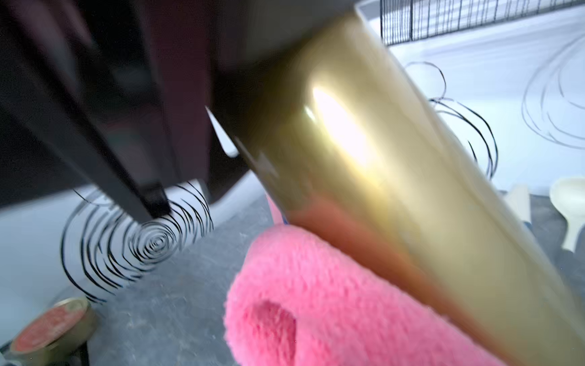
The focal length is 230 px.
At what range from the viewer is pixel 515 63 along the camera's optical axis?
425 mm

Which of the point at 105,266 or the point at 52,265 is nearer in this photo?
the point at 52,265

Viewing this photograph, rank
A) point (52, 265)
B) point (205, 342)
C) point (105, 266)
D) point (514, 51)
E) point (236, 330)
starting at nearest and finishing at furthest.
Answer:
1. point (236, 330)
2. point (205, 342)
3. point (514, 51)
4. point (52, 265)
5. point (105, 266)

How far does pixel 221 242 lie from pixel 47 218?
32.9cm

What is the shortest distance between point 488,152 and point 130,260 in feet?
2.855

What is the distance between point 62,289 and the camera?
470 millimetres

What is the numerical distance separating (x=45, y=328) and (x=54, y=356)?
0.165 feet

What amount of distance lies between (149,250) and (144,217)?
59.5cm

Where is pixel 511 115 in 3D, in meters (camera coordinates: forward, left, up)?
(0.456, -0.448, 0.128)

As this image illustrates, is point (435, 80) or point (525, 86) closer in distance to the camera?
point (525, 86)

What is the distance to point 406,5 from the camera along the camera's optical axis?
48.2cm

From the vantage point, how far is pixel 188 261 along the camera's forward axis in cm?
51.9

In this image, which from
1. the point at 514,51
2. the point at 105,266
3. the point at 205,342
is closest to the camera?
the point at 205,342

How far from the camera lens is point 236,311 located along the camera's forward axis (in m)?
0.065

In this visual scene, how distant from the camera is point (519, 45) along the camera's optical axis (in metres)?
0.412

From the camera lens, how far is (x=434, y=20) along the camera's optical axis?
0.460m

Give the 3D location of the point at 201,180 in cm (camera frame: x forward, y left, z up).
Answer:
(7.6, 3.0, 0.1)

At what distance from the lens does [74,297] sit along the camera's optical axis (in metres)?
0.437

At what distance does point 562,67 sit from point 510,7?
0.434 feet

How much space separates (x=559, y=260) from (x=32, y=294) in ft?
2.938

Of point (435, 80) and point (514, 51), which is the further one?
point (435, 80)

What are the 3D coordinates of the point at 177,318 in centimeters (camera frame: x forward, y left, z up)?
(39.3, 20.1, -22.0)

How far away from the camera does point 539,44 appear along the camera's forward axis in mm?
396
